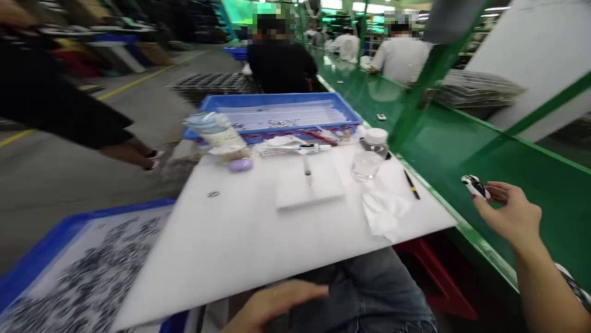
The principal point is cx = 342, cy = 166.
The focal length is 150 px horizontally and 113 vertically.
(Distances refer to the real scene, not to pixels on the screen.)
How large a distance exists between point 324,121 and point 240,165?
0.40 metres

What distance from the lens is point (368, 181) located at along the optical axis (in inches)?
15.43

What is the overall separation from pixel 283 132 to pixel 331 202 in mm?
347

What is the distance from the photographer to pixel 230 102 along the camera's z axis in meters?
0.65

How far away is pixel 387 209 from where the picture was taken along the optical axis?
33.1 centimetres

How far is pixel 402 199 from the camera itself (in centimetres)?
35.8

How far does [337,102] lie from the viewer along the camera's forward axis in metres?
0.71

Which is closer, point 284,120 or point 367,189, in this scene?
point 367,189

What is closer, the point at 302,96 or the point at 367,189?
the point at 367,189

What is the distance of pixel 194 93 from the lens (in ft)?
3.20

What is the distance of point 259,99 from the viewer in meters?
0.68

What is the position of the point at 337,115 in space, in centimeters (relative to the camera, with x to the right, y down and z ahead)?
(-2.5, -31.8, 68.9)

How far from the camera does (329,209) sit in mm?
313

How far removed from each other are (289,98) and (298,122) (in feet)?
0.74

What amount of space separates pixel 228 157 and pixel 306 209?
28.6cm

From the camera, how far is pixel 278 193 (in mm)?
328

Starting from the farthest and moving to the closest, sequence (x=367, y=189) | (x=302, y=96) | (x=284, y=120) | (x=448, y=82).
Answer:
(x=448, y=82), (x=302, y=96), (x=284, y=120), (x=367, y=189)

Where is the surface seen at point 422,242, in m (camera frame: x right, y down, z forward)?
(0.293, 0.374, 0.545)

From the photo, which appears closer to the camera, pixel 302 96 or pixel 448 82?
pixel 302 96

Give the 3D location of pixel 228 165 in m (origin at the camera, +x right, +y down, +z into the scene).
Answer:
(-0.328, -0.002, 0.418)

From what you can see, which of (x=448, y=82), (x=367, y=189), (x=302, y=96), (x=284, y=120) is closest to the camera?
(x=367, y=189)

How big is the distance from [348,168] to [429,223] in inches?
9.98

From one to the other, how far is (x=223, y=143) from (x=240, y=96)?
467 mm
